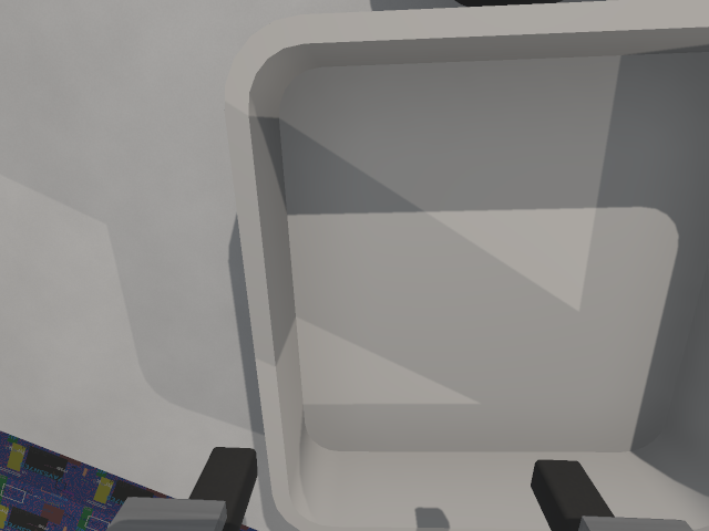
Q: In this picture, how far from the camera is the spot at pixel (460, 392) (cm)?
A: The depth is 21.6 cm.
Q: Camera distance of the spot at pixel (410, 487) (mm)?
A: Its depth is about 207 mm.
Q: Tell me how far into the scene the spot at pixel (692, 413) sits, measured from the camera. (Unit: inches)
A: It's about 7.8 in away.
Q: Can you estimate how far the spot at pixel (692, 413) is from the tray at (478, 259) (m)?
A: roughly 0.134 m
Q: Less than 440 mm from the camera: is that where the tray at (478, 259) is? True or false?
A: True.
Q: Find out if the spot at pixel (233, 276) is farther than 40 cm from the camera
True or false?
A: False.
